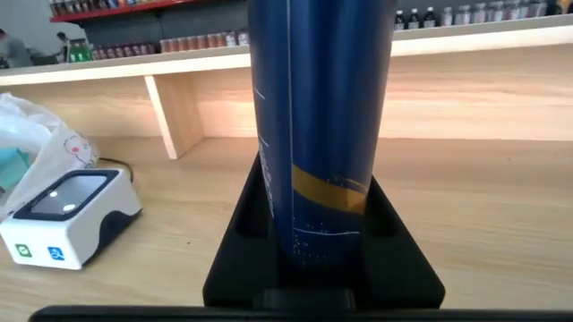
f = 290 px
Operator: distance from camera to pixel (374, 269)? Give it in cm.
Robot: 7cm
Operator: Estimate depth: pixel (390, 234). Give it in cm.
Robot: 8cm
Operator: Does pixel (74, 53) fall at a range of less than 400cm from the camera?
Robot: yes
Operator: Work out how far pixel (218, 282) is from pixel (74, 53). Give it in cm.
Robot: 269cm
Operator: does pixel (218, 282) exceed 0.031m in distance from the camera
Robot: yes
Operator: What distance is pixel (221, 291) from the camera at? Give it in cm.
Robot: 7cm
